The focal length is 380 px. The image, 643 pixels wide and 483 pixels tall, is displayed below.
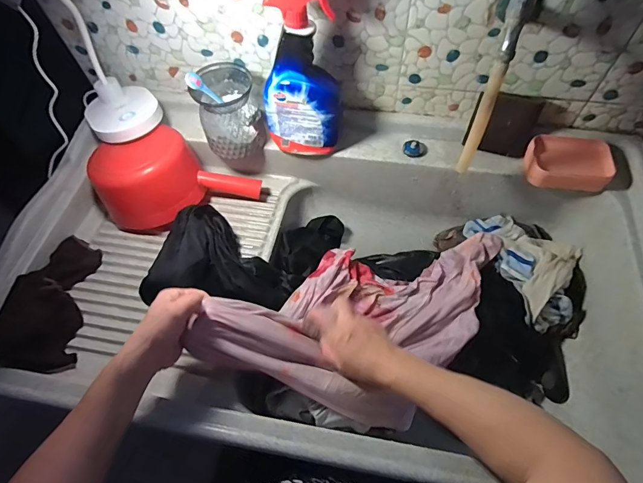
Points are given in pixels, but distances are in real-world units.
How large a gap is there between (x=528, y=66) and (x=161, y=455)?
2.922 ft

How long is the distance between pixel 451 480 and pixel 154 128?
0.69 m

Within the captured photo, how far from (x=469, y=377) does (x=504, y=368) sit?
9.10 inches

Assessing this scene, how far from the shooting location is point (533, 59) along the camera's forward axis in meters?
0.57

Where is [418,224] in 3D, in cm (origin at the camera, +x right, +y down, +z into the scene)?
(20.4, -3.5, 80.0)

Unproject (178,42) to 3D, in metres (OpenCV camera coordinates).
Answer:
(-0.240, -0.334, 0.658)

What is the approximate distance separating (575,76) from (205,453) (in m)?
0.89

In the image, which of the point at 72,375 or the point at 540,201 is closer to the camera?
the point at 72,375

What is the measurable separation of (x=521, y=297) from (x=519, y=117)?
29.7cm

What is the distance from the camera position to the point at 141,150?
0.64 m

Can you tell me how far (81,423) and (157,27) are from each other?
59.4 cm

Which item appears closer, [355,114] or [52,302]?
[52,302]

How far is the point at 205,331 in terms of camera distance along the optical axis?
0.47 metres

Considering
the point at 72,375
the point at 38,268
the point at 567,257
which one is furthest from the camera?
the point at 567,257

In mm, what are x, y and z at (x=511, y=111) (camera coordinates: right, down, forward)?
(311, -210, 626)

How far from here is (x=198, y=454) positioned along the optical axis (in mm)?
711

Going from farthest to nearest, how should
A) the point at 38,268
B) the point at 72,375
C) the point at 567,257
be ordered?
the point at 567,257 → the point at 38,268 → the point at 72,375

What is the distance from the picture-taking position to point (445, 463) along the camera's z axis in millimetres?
436

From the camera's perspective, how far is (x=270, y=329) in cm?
51.3

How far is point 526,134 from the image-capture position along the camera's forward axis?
0.65 m

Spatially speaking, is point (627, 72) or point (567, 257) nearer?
point (627, 72)

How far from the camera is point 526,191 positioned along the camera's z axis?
2.219 ft

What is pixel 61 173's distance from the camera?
2.230 feet
